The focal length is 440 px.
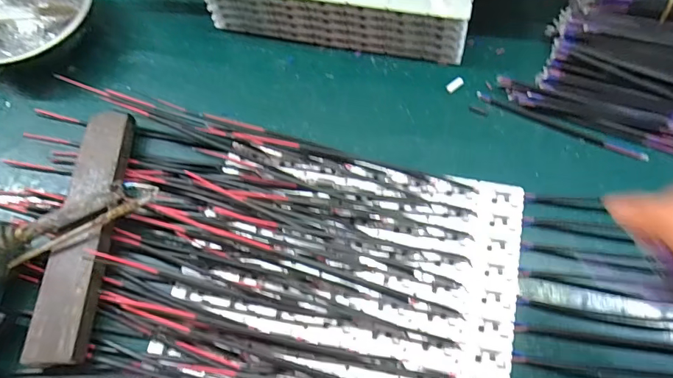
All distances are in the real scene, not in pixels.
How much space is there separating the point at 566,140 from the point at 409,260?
16.9 cm

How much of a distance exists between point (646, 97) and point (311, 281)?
31.1cm

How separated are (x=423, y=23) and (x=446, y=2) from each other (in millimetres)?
25

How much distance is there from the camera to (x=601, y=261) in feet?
0.966

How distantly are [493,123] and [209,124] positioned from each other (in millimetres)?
235

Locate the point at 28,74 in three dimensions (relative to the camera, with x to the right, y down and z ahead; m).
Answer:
(-0.292, -0.109, 0.441)

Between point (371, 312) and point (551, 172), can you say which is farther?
point (551, 172)

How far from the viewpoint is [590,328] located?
0.284 m

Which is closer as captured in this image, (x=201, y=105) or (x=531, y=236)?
(x=531, y=236)

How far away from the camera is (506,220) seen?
32.3cm

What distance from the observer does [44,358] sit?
11.75 inches

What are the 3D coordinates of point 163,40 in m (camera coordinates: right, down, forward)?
(-0.172, -0.149, 0.453)

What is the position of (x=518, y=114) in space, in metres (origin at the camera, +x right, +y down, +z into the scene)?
(0.157, -0.064, 0.365)

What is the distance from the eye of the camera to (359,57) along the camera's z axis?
16.33 inches

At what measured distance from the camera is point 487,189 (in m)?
0.337

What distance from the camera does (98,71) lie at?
1.437 ft

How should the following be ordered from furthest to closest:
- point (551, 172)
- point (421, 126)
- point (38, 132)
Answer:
point (38, 132)
point (421, 126)
point (551, 172)

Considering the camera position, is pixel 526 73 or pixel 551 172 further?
pixel 526 73

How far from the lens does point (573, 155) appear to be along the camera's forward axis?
0.343 metres

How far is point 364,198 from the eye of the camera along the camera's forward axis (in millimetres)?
345

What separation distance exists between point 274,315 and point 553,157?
251mm

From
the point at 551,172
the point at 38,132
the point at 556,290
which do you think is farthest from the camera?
the point at 38,132

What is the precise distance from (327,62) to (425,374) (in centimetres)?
28.7
